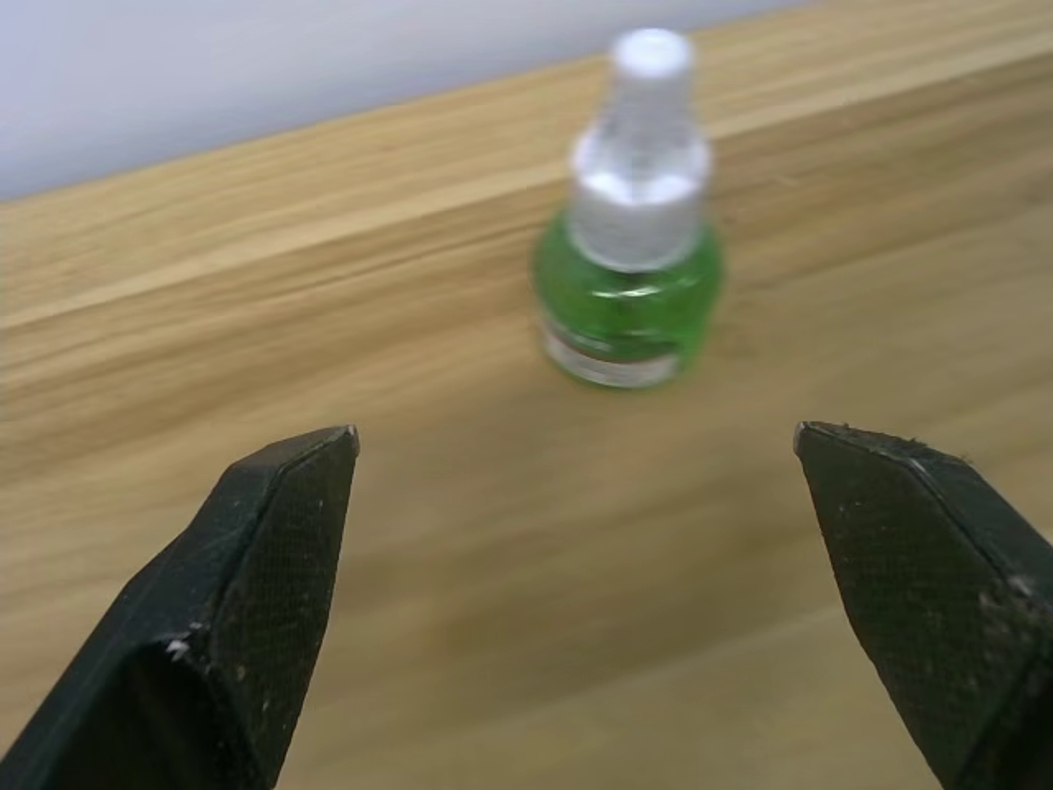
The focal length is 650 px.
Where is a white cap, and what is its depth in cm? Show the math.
Pixel: (642, 165)
Opposite edges: (575, 146), (710, 154)
Apparent span = √((710 − 575)² + (154 − 146)²) = 135 px
True span ≈ 2.6 cm
Depth = focal length × true span / apparent span = 650 × 2.6 / 135 = 12.5 cm
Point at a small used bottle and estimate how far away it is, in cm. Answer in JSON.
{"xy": [627, 262], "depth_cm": 13.5}
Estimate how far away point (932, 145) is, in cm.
20.4
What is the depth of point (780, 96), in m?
0.223
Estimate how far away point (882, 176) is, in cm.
20.0
